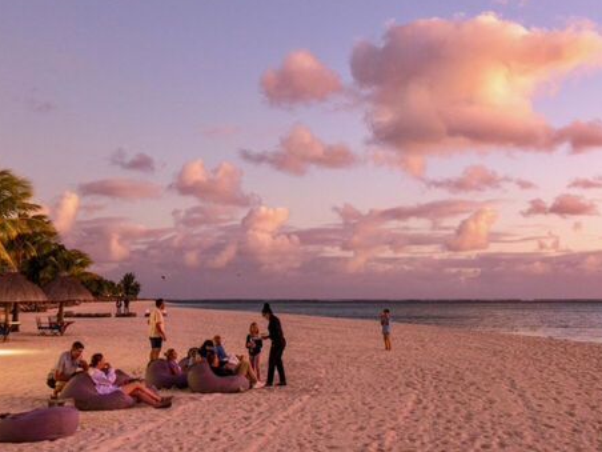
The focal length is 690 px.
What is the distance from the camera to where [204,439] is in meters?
9.05

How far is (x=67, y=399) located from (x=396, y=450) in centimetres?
539

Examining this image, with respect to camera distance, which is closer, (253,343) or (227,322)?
(253,343)

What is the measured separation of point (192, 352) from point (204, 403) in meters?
2.05

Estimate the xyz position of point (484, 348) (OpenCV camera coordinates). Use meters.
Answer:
(6.33, 4.21, 24.59)

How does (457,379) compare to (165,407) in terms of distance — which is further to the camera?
(457,379)

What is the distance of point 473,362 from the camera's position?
19380 millimetres

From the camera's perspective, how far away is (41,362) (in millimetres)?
18761

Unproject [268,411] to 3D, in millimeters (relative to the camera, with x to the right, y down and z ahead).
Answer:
(-516, 2867, 11078)

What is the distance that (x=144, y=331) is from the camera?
3461cm

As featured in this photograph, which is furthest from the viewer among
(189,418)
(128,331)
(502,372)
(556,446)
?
(128,331)

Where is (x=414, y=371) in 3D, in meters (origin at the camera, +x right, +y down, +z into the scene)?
(2.67, 3.40, 16.75)

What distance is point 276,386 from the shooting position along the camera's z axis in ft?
45.4

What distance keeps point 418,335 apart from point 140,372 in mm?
19510

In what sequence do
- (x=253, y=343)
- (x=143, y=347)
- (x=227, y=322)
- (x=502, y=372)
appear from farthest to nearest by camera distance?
(x=227, y=322), (x=143, y=347), (x=502, y=372), (x=253, y=343)

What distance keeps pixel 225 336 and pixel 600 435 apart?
22491mm

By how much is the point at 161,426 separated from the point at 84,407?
67.5 inches

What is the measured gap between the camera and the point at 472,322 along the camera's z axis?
78188 millimetres

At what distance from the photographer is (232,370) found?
1317 centimetres

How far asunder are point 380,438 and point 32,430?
435 cm

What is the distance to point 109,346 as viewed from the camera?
79.8 ft

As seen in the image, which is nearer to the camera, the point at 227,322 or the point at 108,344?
the point at 108,344

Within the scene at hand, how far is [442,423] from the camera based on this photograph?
10.1 meters
